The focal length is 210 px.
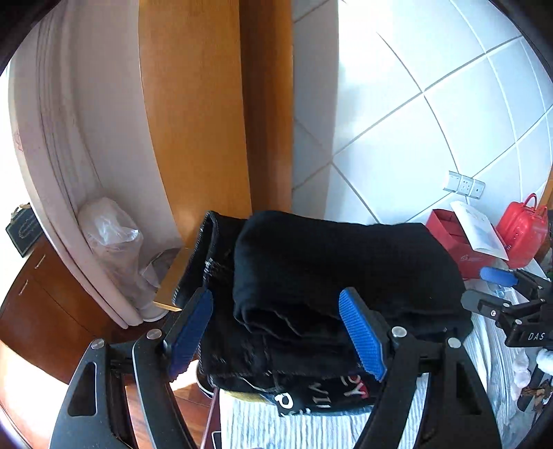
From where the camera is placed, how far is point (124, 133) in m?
0.60

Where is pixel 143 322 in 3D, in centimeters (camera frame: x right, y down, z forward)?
(-83.7, 55.9, 109.1)

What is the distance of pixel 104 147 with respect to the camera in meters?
0.64

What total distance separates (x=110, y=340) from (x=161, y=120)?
1297 mm

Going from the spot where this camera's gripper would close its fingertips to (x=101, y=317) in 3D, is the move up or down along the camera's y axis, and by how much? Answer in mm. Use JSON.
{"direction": "down", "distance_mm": 441}

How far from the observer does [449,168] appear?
0.55 m

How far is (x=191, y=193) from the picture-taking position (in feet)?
1.78

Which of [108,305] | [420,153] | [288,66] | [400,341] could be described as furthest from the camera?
[108,305]

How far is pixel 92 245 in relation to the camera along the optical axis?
633 mm

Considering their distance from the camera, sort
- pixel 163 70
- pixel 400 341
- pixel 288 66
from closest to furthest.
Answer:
pixel 400 341, pixel 163 70, pixel 288 66

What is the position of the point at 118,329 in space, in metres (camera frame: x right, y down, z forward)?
(-0.985, 0.597, 0.968)

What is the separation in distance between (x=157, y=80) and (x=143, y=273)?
35.19 inches

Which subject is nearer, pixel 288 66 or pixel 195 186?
pixel 288 66

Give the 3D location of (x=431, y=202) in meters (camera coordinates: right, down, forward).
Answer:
(0.607, -0.126, 0.646)

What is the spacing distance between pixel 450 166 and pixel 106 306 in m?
1.70

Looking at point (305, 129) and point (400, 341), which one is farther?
point (305, 129)

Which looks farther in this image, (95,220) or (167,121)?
(95,220)

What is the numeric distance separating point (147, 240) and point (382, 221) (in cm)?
108.3

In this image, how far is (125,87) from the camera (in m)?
0.47

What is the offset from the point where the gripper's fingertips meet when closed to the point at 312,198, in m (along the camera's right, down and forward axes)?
(0.133, -0.162, 0.601)

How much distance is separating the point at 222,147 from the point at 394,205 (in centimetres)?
62.1

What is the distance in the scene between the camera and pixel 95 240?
24.97 inches

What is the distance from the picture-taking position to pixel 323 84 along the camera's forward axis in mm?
475

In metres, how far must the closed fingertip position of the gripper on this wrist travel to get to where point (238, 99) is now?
0.40

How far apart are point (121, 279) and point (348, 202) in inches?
42.03

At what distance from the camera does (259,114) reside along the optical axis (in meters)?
0.45

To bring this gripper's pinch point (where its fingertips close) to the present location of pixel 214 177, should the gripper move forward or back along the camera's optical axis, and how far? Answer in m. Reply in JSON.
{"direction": "forward", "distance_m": 0.371}
